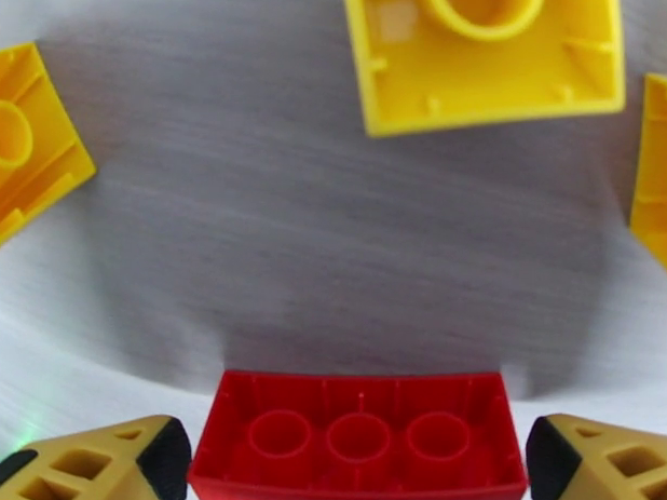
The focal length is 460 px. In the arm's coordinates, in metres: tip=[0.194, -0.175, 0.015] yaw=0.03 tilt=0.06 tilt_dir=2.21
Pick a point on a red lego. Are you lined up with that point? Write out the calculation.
Red lego: at (315, 455)
Going straight down, the gripper lands at: (353, 455)
Offset right in the picture: about -0.008 m
Offset up in the picture: about 0.010 m
Picture right, in the arm's axes = (cos(yaw), sin(yaw)) = (cos(0.03), sin(0.03)) = (1.000, 0.030)
Picture up, in the arm's axes = (-sin(yaw), cos(yaw)) = (-0.030, 1.000)
Move = offset right * picture right + offset up * picture up = -0.008 * (1.000, 0.030) + 0.010 * (-0.030, 1.000) = (-0.008, 0.010) m
New position = tip + move = (0.194, -0.175) + (-0.008, 0.010) = (0.186, -0.165) m
Distance to move = sqrt((-0.008)^2 + 0.010^2) = 0.013 m
Lined up (within 0.02 m)? 0.013 < 0.02, so yes
